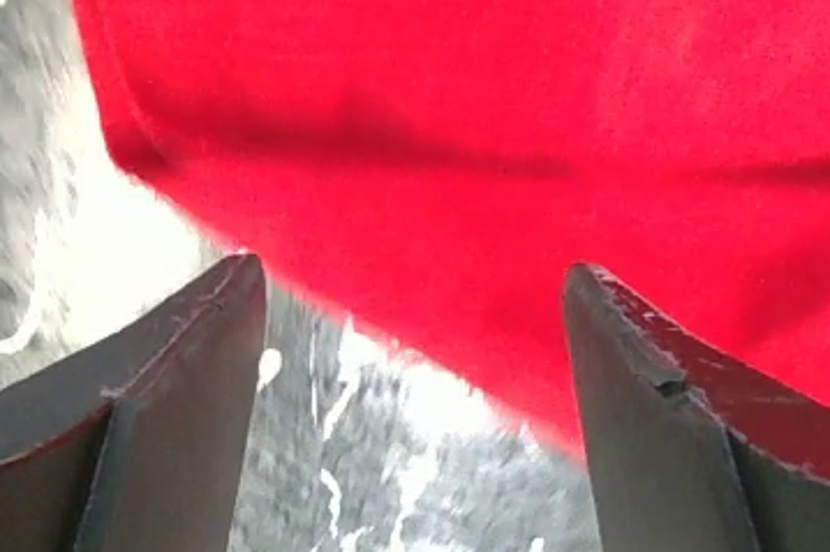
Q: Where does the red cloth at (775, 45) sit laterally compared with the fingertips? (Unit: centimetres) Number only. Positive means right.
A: +7.6
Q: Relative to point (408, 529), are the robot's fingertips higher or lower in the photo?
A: higher
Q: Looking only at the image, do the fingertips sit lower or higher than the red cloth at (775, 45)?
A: lower
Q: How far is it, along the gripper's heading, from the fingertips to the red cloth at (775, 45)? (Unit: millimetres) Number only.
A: 63
